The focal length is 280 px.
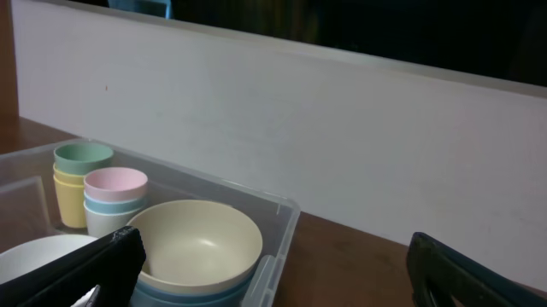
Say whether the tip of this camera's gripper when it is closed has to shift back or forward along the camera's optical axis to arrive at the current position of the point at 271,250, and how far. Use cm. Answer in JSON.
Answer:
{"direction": "forward", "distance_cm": 30.5}

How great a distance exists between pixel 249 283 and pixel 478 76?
53.0cm

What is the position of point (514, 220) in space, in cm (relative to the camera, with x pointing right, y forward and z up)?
(46.4, 52.2, -13.0)

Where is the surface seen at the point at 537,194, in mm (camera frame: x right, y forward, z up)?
(487, 503, -78)

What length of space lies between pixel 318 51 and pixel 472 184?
401 millimetres

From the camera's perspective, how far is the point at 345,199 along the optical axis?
2.035ft

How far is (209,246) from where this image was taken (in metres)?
0.41

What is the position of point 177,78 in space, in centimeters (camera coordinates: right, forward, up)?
(-23.6, 69.7, 18.6)

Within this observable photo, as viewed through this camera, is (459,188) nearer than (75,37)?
Yes

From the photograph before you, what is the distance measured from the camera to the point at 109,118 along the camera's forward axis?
31.83 inches

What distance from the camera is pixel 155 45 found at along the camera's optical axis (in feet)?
2.30

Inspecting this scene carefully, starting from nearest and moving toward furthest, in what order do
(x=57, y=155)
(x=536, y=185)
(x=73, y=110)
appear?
1. (x=57, y=155)
2. (x=536, y=185)
3. (x=73, y=110)

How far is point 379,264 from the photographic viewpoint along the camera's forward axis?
0.53 metres

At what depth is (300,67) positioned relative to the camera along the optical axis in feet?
1.93

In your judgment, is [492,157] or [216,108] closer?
[492,157]

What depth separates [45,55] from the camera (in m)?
0.85

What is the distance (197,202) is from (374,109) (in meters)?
0.38

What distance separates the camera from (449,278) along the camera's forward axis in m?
0.07

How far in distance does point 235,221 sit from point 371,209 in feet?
1.11

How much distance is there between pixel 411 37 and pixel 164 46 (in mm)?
568

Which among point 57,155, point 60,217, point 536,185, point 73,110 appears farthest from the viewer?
point 73,110

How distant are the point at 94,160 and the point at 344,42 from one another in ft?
1.75

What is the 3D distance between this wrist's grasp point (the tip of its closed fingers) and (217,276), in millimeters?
335

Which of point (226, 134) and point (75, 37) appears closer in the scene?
point (226, 134)

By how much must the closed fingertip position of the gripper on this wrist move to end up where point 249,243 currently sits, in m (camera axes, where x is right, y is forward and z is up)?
(-0.029, 0.293, -0.093)

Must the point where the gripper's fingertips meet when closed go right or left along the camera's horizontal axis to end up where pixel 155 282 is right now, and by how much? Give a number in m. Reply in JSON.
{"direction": "left", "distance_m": 0.117}

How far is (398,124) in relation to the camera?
21.68 inches
